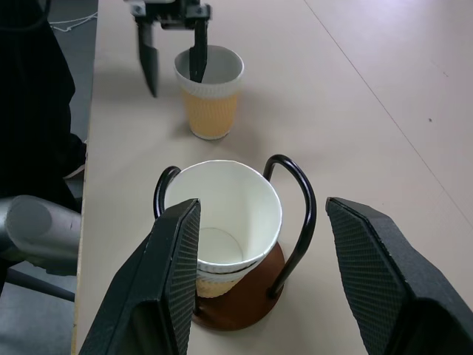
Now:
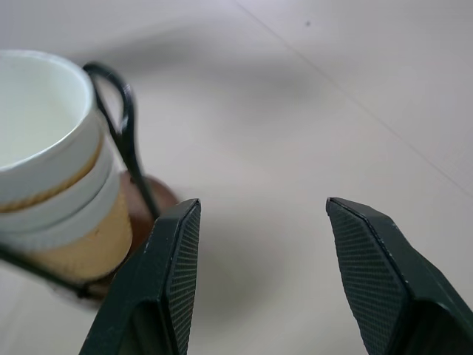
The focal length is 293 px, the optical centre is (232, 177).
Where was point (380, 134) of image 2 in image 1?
out of view
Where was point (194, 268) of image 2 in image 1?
on the gripper
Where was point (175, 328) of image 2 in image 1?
on the gripper
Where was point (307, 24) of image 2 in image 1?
[429, 120]
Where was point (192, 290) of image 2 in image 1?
on the gripper
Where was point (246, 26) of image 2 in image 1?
[368, 106]
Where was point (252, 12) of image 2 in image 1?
[376, 94]
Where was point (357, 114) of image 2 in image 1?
[458, 224]
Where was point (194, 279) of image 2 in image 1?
on the gripper
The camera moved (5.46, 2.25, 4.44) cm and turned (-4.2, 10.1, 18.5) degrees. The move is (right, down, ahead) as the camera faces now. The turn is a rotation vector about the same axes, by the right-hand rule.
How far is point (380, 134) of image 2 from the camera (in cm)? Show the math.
In image 1: out of view, so can't triangulate
Estimated depth ~ 29.0 cm
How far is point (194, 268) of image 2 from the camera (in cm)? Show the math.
In image 1: it moves with the camera, so can't triangulate
Estimated depth ~ 8.0 cm
